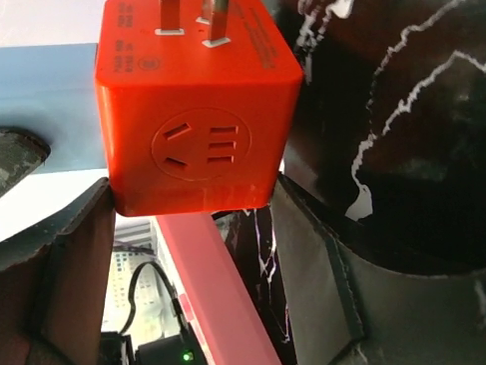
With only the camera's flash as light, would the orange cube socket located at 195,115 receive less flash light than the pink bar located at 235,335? no
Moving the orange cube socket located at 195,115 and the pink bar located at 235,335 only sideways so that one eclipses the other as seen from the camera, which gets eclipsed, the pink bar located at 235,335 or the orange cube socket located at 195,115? the pink bar
